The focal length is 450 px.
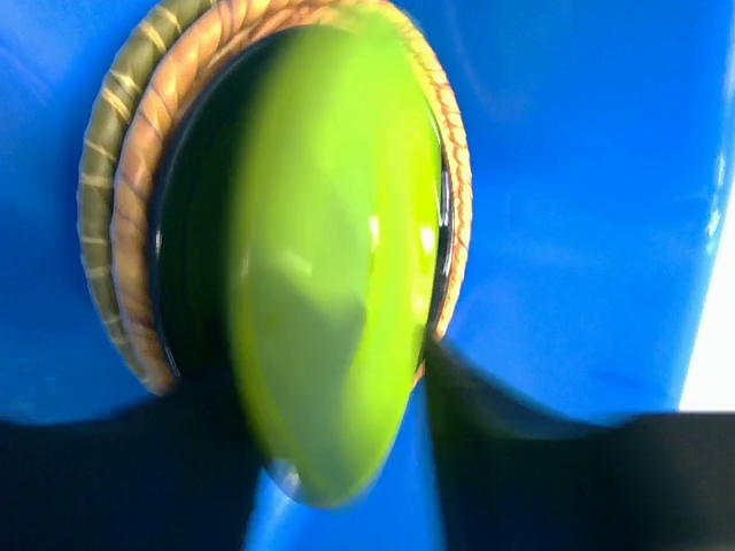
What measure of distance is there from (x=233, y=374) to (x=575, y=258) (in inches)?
7.69

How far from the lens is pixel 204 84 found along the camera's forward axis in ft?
0.383

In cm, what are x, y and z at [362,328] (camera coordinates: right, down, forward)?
(-0.1, 1.2, 10.7)

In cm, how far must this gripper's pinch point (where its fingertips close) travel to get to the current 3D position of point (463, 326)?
10.9

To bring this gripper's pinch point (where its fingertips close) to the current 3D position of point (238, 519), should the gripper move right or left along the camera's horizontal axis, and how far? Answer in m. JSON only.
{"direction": "left", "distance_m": 0.023}

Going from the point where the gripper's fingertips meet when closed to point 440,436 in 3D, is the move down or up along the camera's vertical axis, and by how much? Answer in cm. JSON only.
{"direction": "down", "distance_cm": 2.0}

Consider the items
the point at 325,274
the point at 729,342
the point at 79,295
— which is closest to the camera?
the point at 325,274

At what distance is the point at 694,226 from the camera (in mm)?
210

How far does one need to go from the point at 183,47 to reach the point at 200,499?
10.5 centimetres

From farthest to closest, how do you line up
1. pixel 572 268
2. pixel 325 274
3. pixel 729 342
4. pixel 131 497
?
pixel 729 342
pixel 572 268
pixel 325 274
pixel 131 497

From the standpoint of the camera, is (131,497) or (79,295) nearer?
(131,497)

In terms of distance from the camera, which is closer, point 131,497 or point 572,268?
point 131,497

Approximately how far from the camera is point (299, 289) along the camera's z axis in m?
0.092

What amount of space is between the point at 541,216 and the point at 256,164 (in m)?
0.195

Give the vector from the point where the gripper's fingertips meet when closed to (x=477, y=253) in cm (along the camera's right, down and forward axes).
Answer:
(6.9, -3.2, 11.2)

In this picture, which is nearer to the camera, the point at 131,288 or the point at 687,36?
the point at 131,288

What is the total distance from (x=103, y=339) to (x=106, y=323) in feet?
0.085

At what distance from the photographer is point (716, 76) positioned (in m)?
0.164

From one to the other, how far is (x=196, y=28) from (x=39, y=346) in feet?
0.328

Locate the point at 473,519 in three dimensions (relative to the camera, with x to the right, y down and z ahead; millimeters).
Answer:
(17, 39, 74)

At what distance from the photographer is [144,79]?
0.376ft

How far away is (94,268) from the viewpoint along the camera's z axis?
117 mm

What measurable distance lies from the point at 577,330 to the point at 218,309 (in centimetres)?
17.1

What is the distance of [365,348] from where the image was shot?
0.357ft

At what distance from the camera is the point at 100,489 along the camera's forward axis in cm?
5.4

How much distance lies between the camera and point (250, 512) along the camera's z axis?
11.2cm

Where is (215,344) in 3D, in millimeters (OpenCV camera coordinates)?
(-40, 17, 119)
